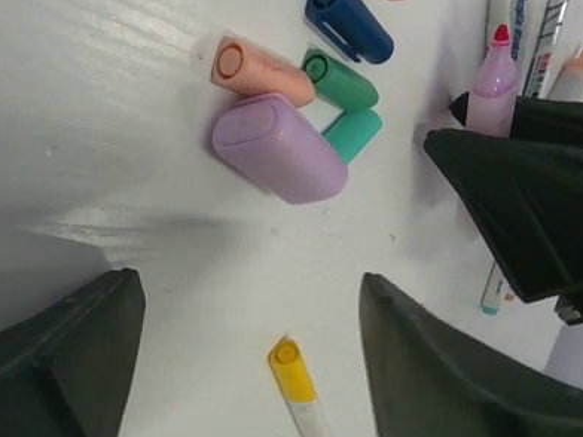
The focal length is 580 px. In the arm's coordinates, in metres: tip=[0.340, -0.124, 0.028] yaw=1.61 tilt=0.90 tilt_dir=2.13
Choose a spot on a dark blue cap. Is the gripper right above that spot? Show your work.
Dark blue cap: at (336, 11)
Going straight down, the gripper lands at: (185, 247)
Gap right in the picture ≈ 0.051 m
Gap up in the picture ≈ 0.059 m
Picture right, in the arm's axes = (cos(yaw), sin(yaw)) = (cos(1.61), sin(1.61)) = (-0.039, 0.999)
Picture up, in the arm's axes = (-sin(yaw), cos(yaw)) = (-0.999, -0.039)
Move = gap right × picture right + gap up × picture up = 0.051 × (-0.039, 0.999) + 0.059 × (-0.999, -0.039) = (-0.061, 0.049) m
Goal = tip + move = (0.340, -0.124) + (-0.061, 0.049) = (0.279, -0.075) m
Length of the move = √((-0.061)² + 0.049²) = 0.078 m
Lined up (within 0.02 m)? 0.078 ≥ 0.02, so no
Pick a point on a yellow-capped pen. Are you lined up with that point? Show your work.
Yellow-capped pen: at (286, 361)
Going straight down, the gripper lands at: (185, 247)
Gap right in the picture ≈ 0.040 m
Gap up in the picture ≈ -0.067 m
Picture right, in the arm's axes = (cos(yaw), sin(yaw)) = (cos(1.61), sin(1.61)) = (-0.039, 0.999)
Picture up, in the arm's axes = (-sin(yaw), cos(yaw)) = (-0.999, -0.039)
Move = gap right × picture right + gap up × picture up = 0.040 × (-0.039, 0.999) + (-0.067) × (-0.999, -0.039) = (0.065, 0.043) m
Goal = tip + move = (0.340, -0.124) + (0.065, 0.043) = (0.405, -0.081) m
Length of the move = √(0.065² + 0.043²) = 0.078 m
Lined up (within 0.02 m)? 0.078 ≥ 0.02, so no
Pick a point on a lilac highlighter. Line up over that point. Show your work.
Lilac highlighter: at (263, 137)
Going straight down, the gripper lands at: (185, 247)
Gap right in the picture ≈ 0.012 m
Gap up in the picture ≈ 0.034 m
Picture right, in the arm's axes = (cos(yaw), sin(yaw)) = (cos(1.61), sin(1.61)) = (-0.039, 0.999)
Picture up, in the arm's axes = (-sin(yaw), cos(yaw)) = (-0.999, -0.039)
Move = gap right × picture right + gap up × picture up = 0.012 × (-0.039, 0.999) + 0.034 × (-0.999, -0.039) = (-0.034, 0.011) m
Goal = tip + move = (0.340, -0.124) + (-0.034, 0.011) = (0.306, -0.113) m
Length of the move = √((-0.034)² + 0.011²) = 0.036 m
Lined up to begin with (within 0.02 m)? 0.036 ≥ 0.02, so no
